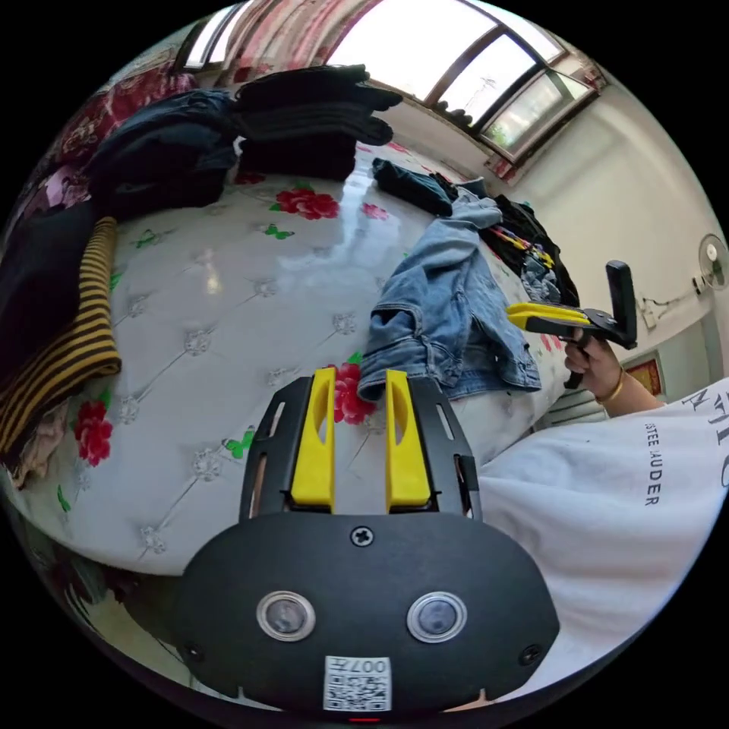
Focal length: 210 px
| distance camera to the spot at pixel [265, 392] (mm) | 204 |
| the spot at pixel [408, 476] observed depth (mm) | 68 |
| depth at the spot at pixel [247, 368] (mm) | 204 |
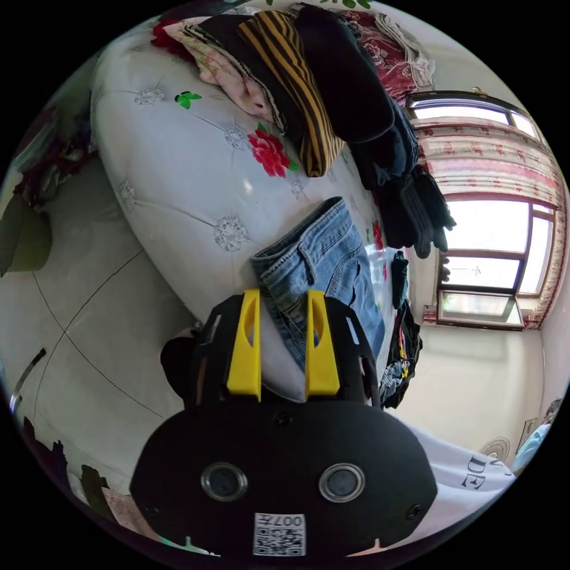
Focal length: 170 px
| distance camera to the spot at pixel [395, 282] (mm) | 725 |
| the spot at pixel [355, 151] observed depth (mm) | 374 |
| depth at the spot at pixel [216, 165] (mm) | 123 |
